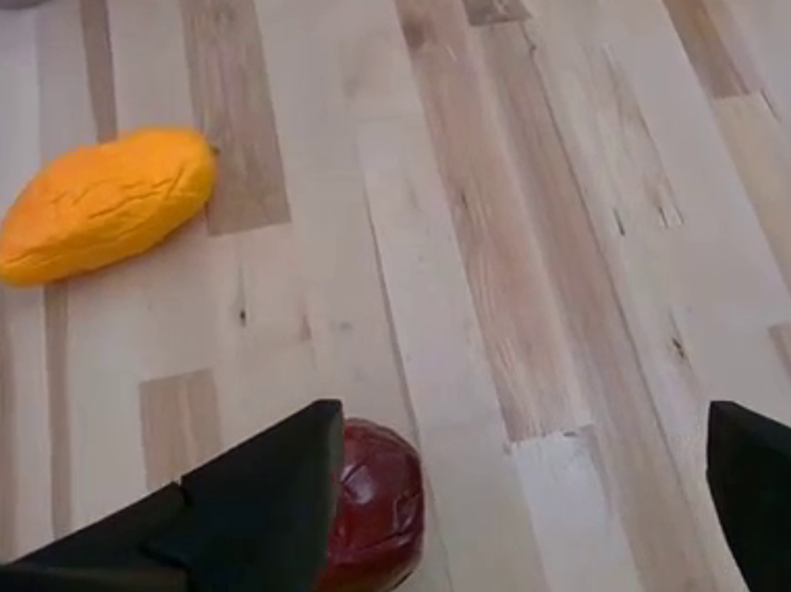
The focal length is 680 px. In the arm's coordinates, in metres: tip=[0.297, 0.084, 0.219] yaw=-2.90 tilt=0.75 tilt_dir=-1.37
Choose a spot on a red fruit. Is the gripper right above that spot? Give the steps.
Red fruit: at (374, 514)
Spot straight below the gripper: (465, 534)
Gap right in the picture ≈ -0.039 m
Gap up in the picture ≈ 0.002 m
Picture right, in the arm's axes = (cos(yaw), sin(yaw)) = (cos(-2.90), sin(-2.90)) = (-0.971, -0.239)
Picture up, in the arm's axes = (-sin(yaw), cos(yaw)) = (0.239, -0.971)
Move = gap right × picture right + gap up × picture up = -0.039 × (-0.971, -0.239) + 0.002 × (0.239, -0.971) = (0.038, 0.007) m
Target = tip + move = (0.297, 0.084) + (0.038, 0.007) = (0.335, 0.091) m
Distance to move = √(0.038² + 0.007²) = 0.039 m
Lined up (within 0.02 m)? 0.039 ≥ 0.02, so no
